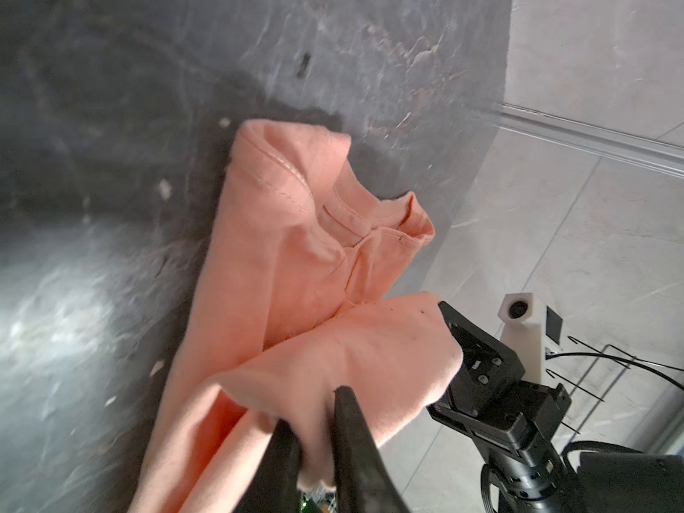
> Which is at less depth: the point at x=244, y=289 or the point at x=531, y=139?
the point at x=244, y=289
> From where this photo was taken, how far away is the point at x=600, y=177?
about 570 millimetres
> Check which of the point at x=408, y=134 and the point at x=236, y=131 is farther from the camera.
the point at x=408, y=134
> Give me the range from the camera to the point at x=291, y=199.
about 106 millimetres
